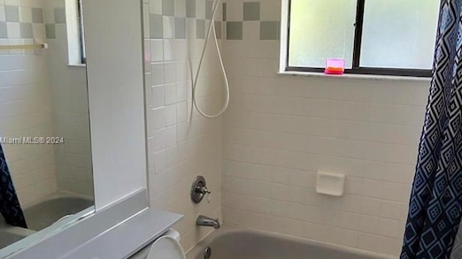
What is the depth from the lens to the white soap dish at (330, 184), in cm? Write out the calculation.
Edge pixels: (315, 183), (345, 183)
Actual size parallel to the image plane ≈ 19.5 cm
Size in the image = 345 - 315 = 30 px
Focal length ≈ 420 px
Distance from the camera = focal length * actual size / size in the image = 420 * 19.5 / 30 = 273.0 cm
